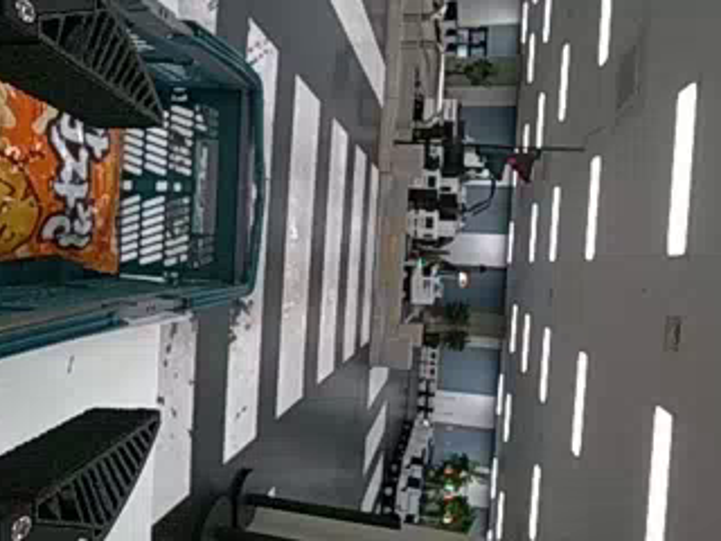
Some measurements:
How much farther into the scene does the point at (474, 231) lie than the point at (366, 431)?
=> 7.41m
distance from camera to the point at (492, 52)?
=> 13.65m
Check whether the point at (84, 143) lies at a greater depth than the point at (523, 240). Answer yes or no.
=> no
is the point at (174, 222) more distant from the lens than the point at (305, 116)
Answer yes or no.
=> no
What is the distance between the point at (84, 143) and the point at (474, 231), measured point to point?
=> 14.29m
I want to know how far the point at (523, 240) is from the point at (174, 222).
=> 11.96m
